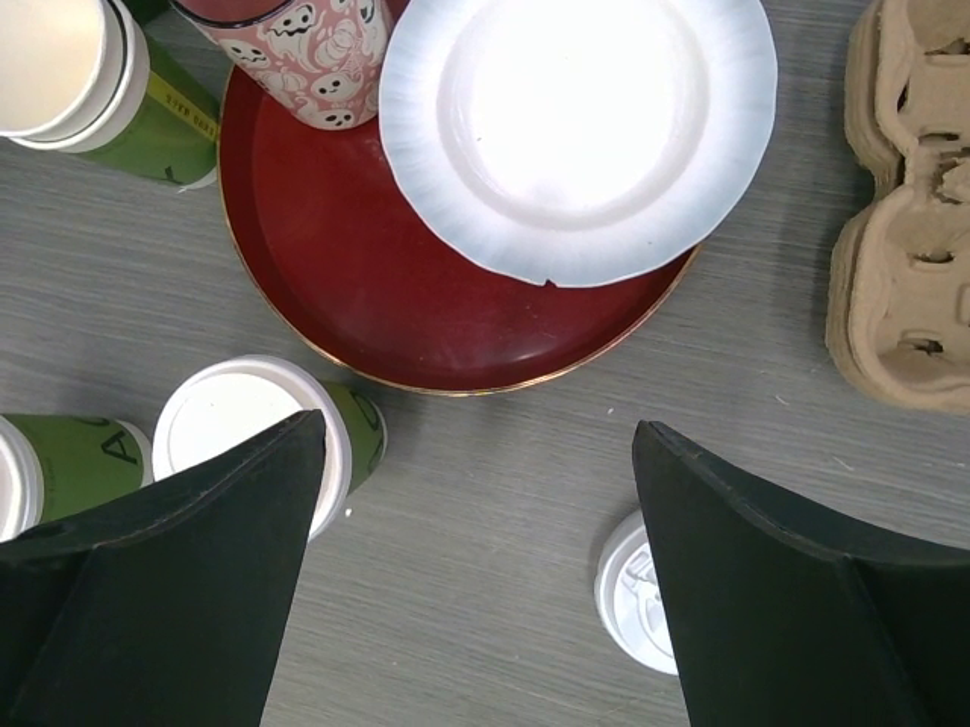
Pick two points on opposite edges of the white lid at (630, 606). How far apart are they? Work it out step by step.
Actual span: about 6.8 cm
Endpoints: (614, 533), (643, 663)
Span in the image = sqrt((643 - 614)^2 + (663 - 533)^2) = 133 px
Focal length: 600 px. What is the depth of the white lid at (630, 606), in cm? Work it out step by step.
Distance = focal length * actual span / span in the image = 600 * 6.8 / 133 = 30.7 cm
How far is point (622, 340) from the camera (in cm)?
32.2
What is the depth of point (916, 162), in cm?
27.0
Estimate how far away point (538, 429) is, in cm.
35.4
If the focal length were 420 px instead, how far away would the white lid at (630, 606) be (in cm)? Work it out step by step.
Distance = focal length * actual span / span in the image = 420 * 6.8 / 133 = 21.5 cm
